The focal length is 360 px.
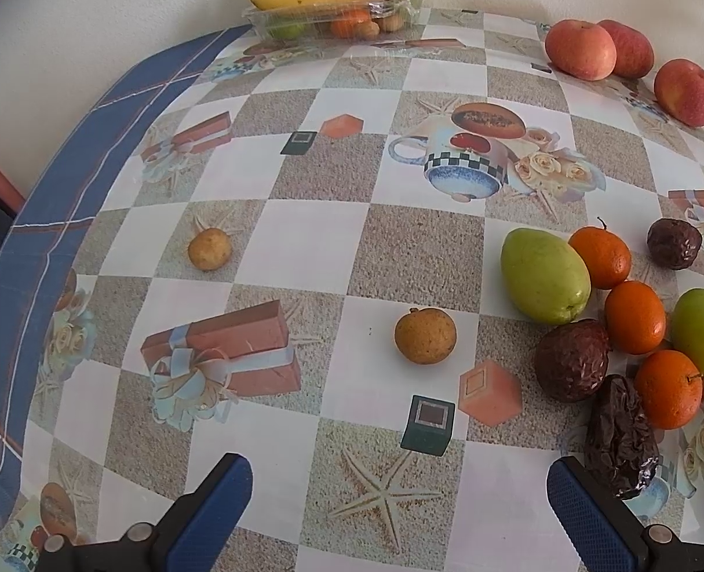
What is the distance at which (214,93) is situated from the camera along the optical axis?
30.8 cm

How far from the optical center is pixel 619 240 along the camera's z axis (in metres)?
0.14

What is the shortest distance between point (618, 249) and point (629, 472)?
0.11m

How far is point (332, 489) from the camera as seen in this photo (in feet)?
0.45

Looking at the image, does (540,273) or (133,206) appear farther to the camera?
(133,206)

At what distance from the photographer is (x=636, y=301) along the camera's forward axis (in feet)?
0.41

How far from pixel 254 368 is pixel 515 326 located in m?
0.13

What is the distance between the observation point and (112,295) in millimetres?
212

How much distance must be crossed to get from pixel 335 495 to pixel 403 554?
0.04m

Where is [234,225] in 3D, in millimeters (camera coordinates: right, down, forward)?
(-75, -40, 217)

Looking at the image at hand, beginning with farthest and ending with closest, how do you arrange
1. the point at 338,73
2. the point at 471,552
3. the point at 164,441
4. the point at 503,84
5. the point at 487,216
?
the point at 338,73, the point at 503,84, the point at 487,216, the point at 164,441, the point at 471,552

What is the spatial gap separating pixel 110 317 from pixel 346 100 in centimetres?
23.3

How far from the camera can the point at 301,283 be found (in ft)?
0.62

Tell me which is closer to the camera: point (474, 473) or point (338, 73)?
point (474, 473)

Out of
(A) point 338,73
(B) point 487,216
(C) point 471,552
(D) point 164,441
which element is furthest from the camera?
(A) point 338,73

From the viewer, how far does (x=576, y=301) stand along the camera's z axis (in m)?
0.13

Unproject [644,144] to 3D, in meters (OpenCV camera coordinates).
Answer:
(0.229, -0.133, 0.203)

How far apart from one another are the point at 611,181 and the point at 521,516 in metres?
0.22

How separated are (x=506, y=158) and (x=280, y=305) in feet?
0.55

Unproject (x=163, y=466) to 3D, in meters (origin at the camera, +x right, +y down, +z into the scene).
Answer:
(-0.105, 0.090, 0.154)

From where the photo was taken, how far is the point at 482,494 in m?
0.13

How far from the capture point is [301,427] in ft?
0.50

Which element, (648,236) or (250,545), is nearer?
(250,545)
